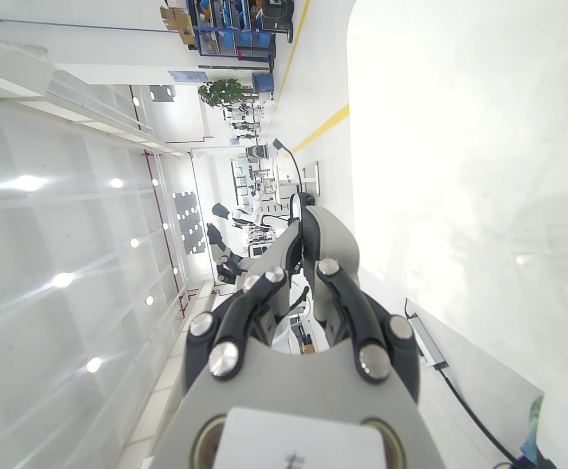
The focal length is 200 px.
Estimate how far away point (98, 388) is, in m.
3.515
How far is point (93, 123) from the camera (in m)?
4.282
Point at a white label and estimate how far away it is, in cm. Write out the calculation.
Position in the image: (257, 439)
Edges: (221, 438), (381, 438)
Apparent span = 381 - 221 = 160 px
Real span ≈ 3.5 cm
Distance = focal length · real span / apparent span = 200 · 3.5 / 160 = 4.4 cm
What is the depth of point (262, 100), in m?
5.350
